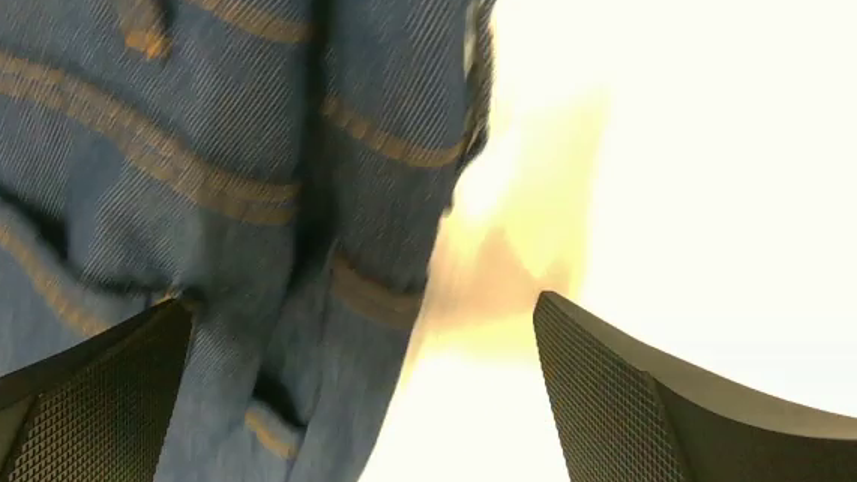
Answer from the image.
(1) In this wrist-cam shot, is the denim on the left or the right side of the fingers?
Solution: Left.
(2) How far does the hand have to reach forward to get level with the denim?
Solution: Something like 0.5 inches.
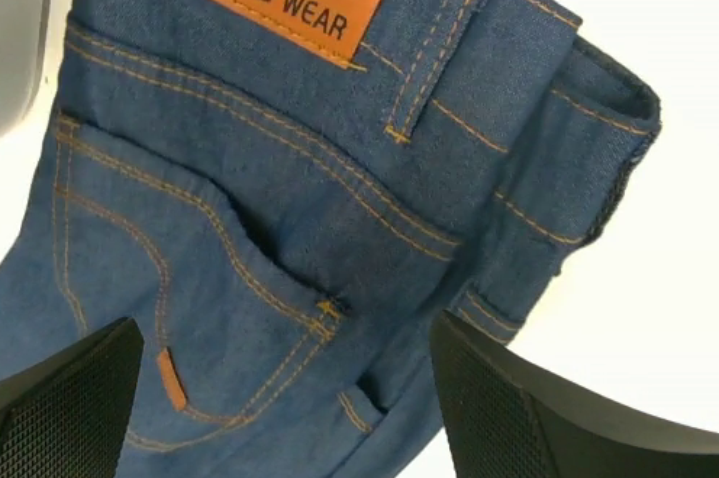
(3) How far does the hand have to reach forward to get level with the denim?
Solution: Something like 2.9 inches.
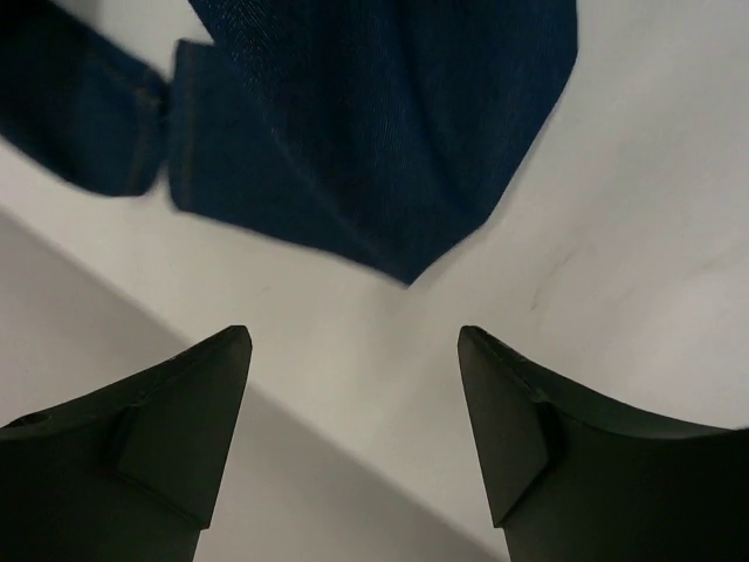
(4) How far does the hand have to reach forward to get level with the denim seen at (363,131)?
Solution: Something like 3.7 inches.
